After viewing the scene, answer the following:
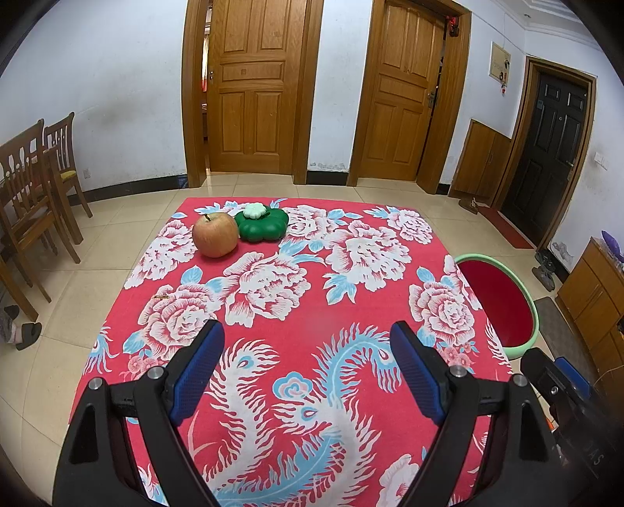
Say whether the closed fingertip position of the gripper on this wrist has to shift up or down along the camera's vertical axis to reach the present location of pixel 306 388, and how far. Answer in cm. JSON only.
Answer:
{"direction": "down", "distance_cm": 9.3}

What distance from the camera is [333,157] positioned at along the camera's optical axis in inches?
71.76

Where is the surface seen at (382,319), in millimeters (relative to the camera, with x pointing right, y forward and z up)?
(92, 284, -77)

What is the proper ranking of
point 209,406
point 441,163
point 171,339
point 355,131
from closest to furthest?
point 209,406 → point 171,339 → point 355,131 → point 441,163

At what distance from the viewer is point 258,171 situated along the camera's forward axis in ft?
6.67

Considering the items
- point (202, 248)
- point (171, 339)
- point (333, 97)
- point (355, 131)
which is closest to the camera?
point (171, 339)

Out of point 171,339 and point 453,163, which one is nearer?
point 171,339

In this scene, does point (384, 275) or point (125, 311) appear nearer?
point (125, 311)

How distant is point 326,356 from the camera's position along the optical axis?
241mm

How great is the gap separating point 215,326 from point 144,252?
4.539 ft

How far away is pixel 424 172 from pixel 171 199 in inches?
93.61

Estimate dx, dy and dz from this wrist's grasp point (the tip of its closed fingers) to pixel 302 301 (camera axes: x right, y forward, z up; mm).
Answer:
(-9, 167, -20)

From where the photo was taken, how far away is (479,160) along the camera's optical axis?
6.211ft

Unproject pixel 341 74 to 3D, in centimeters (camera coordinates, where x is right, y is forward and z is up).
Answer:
(23.6, 136.0, 133.8)

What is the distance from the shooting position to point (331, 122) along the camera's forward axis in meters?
1.61

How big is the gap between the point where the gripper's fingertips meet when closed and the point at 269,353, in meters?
0.13

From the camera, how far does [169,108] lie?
51.14 inches

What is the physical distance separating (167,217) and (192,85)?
98.5 cm

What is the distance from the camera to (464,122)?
1649 millimetres

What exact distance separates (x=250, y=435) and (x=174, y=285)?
0.724ft

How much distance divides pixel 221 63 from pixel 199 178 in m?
1.03

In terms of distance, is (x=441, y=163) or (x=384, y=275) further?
(x=441, y=163)

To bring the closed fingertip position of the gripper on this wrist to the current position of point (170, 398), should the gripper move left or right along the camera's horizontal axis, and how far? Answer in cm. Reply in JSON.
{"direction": "left", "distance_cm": 4.5}

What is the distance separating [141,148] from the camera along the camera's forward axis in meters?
1.44

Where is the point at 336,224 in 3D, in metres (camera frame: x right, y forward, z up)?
(0.052, 0.445, 0.062)

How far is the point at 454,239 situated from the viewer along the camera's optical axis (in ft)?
4.98

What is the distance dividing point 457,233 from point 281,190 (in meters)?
1.42
